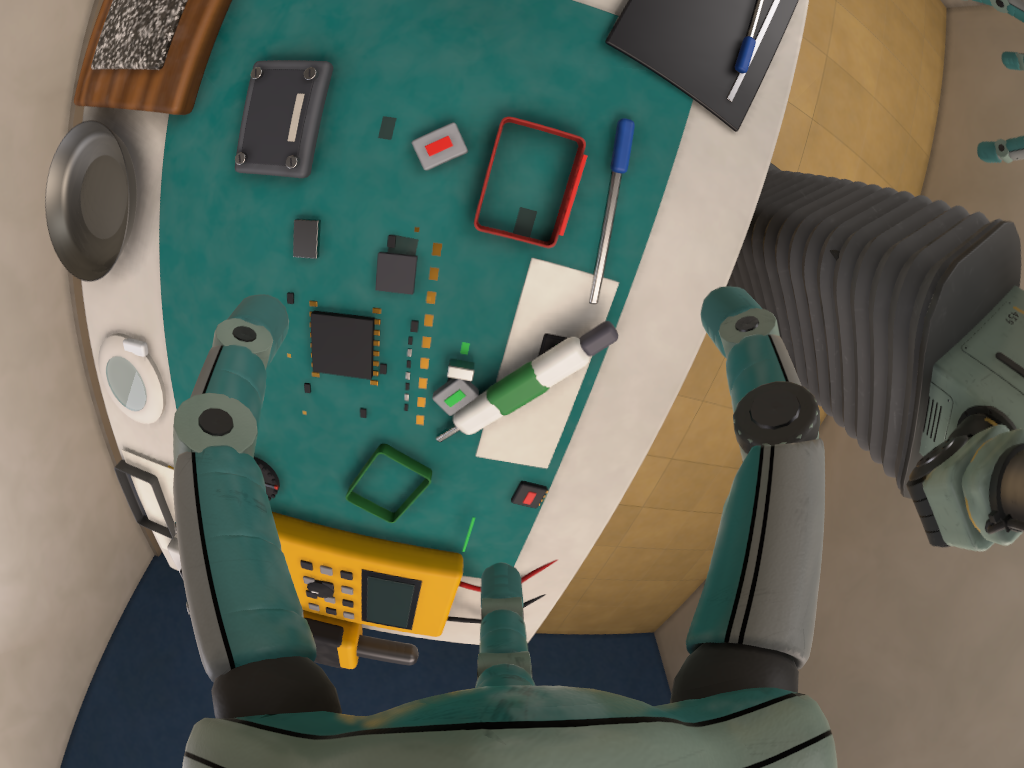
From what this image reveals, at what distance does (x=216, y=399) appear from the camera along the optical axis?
0.068m

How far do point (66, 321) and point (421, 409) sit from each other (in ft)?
6.285

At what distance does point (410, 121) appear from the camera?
405mm

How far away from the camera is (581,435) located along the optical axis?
64.4 centimetres

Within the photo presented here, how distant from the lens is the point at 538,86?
15.44 inches

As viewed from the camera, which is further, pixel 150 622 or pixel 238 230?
pixel 150 622

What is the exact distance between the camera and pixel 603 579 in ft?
6.893

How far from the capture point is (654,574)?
2.124 metres

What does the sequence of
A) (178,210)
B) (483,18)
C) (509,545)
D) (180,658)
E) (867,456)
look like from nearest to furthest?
(483,18), (178,210), (509,545), (867,456), (180,658)

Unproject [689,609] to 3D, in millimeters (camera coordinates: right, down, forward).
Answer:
(1174, 1491, 2270)

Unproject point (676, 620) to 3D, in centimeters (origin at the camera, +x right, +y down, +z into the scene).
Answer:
(113.1, 162.6, 235.6)

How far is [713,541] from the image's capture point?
2.019 m

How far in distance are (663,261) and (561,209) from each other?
0.159 meters

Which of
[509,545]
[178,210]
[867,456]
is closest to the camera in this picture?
[178,210]

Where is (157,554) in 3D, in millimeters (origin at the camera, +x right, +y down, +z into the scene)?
(-2375, 1142, 1866)

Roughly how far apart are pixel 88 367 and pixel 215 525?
2277mm

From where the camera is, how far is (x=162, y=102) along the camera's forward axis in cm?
30.7

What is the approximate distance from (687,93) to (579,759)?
22.63 inches

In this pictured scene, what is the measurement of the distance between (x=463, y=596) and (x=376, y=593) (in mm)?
217

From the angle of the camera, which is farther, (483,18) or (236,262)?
(236,262)

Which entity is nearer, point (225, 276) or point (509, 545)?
point (225, 276)

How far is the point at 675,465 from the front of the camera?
169.7cm

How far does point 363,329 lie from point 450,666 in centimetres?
233.3
